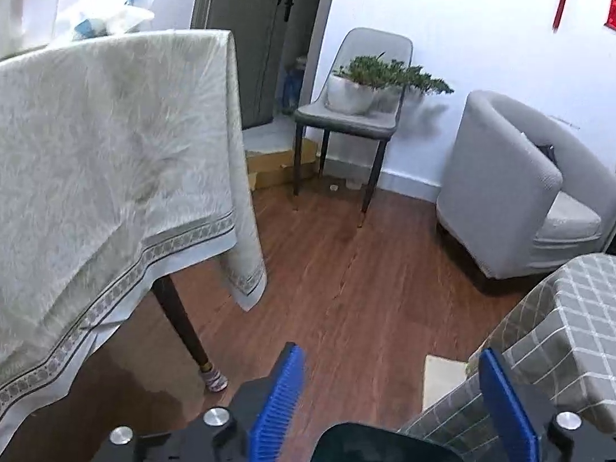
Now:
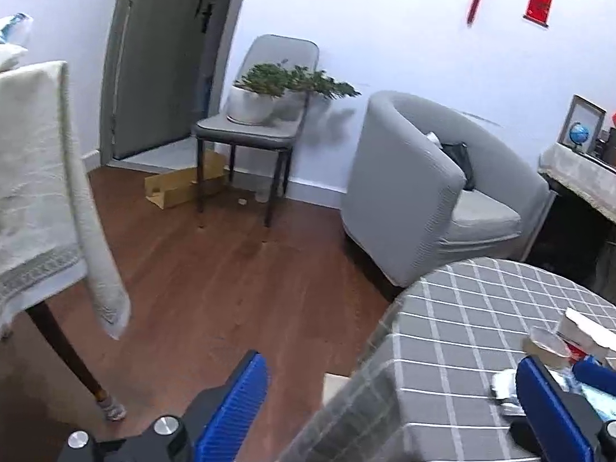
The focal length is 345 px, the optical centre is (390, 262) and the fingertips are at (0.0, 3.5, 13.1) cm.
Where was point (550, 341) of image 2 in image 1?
out of view
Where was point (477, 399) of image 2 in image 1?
out of view
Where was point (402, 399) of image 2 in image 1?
[577, 356]
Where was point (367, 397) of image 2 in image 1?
[535, 359]
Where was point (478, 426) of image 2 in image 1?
out of view
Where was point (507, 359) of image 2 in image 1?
out of view
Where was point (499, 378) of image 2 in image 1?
out of view
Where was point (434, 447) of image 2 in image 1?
[604, 391]
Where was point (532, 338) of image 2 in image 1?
out of view
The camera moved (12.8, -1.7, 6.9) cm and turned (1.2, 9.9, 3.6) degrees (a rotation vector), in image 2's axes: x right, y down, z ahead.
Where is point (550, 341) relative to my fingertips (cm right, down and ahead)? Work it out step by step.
In image 1: out of view, so can't triangulate
Estimated depth ~ 33.0 cm
Right of the camera ~ 16.9 cm
Down from the camera ~ 8.4 cm
From the fingertips = (right, down, depth) - fingertips = (16.9, 8.4, 33.0) - (0.0, 3.5, 13.1) = (16.9, 4.9, 19.9) cm
Would closing now pinch that exact spot? no
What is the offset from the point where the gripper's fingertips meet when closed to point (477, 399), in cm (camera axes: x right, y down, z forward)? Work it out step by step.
In image 1: out of view, so can't triangulate
Estimated depth ~ 27.1 cm
Right of the camera ~ 7.5 cm
Down from the camera ~ 11.7 cm
From the fingertips = (right, down, depth) - fingertips = (7.5, 11.7, 27.1) - (0.0, 3.5, 13.1) = (7.5, 8.2, 14.0) cm
Would closing now pinch that exact spot? no
